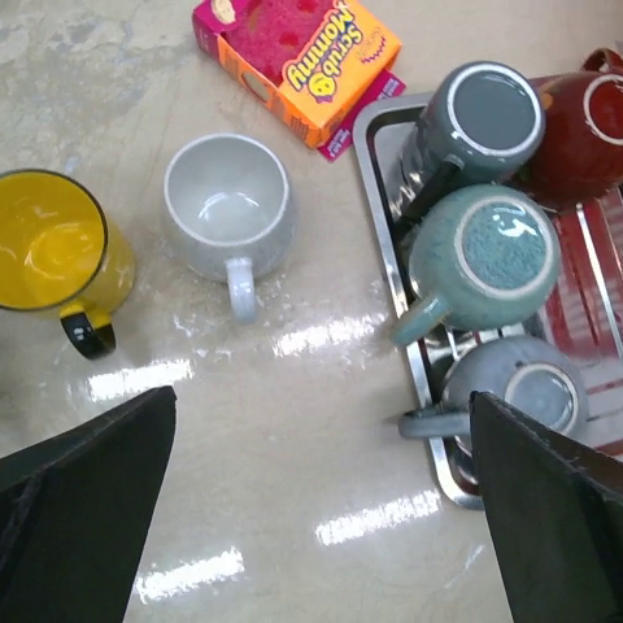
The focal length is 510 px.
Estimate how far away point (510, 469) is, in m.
0.11
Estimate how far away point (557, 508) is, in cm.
8.8
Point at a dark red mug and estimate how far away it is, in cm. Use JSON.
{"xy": [589, 149], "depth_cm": 38.0}
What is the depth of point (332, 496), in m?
0.39
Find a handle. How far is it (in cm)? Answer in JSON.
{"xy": [240, 269], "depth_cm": 32.4}
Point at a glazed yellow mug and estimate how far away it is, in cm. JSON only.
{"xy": [35, 247], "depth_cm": 36.7}
